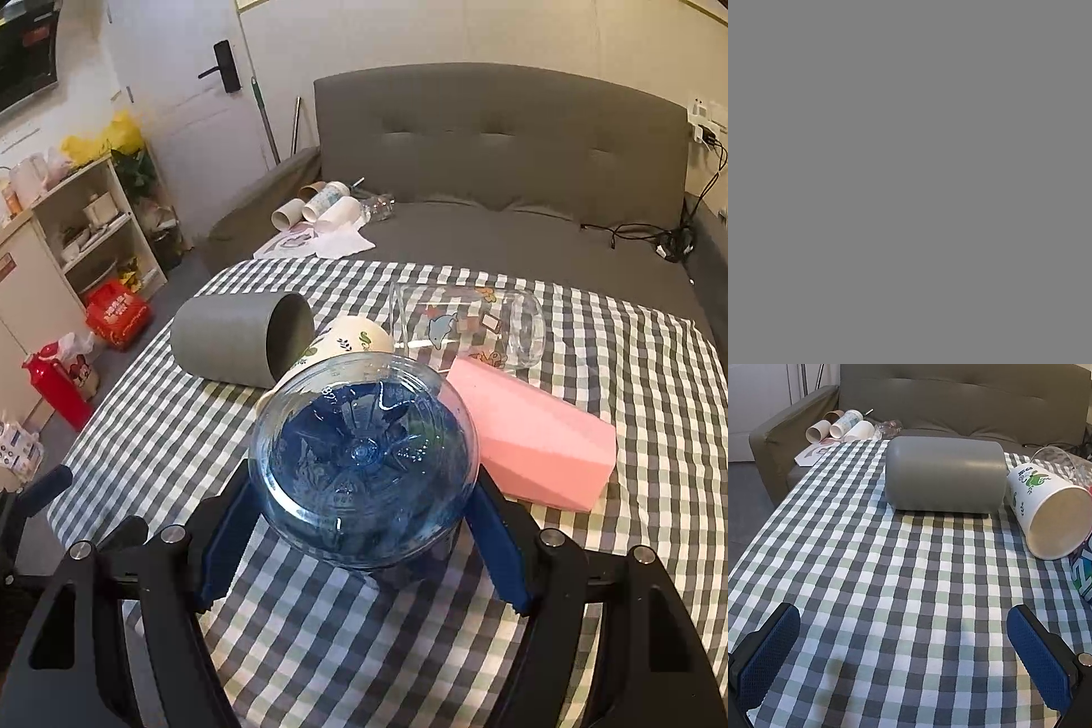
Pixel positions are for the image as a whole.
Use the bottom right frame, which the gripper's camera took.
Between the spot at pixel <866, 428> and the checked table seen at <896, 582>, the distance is 83.7cm.
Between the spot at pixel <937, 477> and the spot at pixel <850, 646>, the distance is 14.2cm.
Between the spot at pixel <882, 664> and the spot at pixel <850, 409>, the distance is 111.8cm.
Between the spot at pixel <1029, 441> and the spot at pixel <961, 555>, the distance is 100.7cm.
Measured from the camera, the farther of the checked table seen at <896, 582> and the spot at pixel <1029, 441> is the spot at pixel <1029, 441>.
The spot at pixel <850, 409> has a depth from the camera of 98.8cm.
